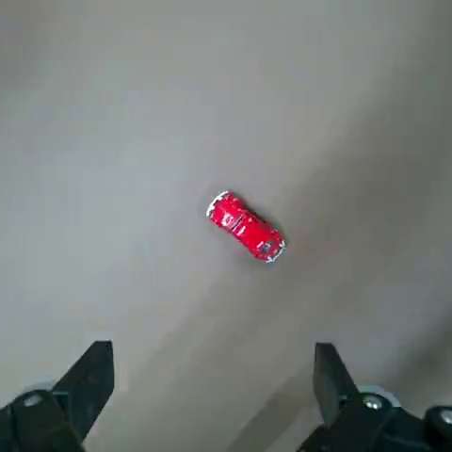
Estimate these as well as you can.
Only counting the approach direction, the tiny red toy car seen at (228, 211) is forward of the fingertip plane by 33.6 cm.
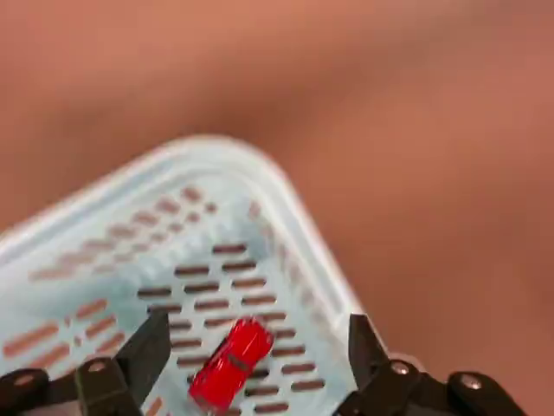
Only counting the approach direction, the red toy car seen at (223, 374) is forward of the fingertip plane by 17.0 cm.
